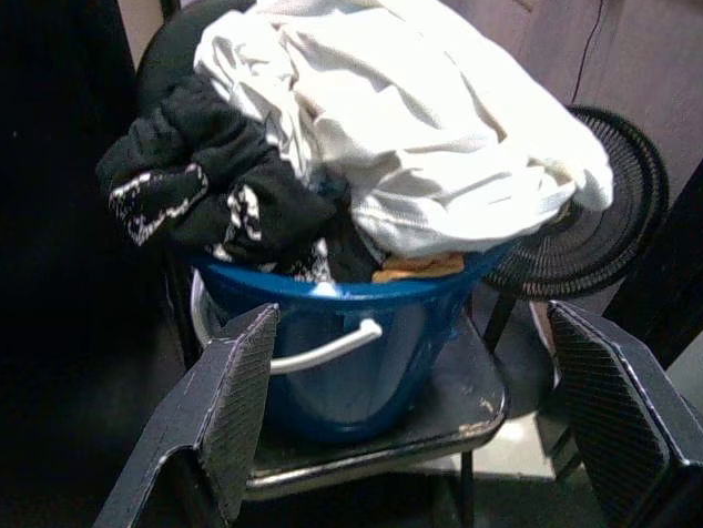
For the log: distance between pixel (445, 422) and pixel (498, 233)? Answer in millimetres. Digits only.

312

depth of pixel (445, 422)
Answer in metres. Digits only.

0.519

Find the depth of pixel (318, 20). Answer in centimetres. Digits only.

31.6

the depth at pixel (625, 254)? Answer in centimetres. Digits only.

62.3

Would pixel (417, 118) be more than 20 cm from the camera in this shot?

Yes.

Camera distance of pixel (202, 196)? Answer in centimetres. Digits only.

28.5

